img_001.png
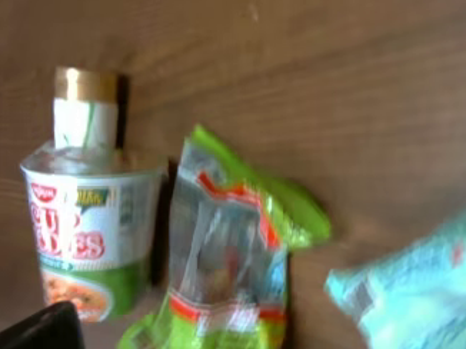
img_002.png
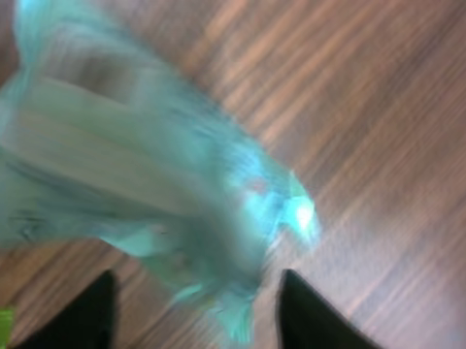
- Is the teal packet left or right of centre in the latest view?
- Left
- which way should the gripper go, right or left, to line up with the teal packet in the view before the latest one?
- Right
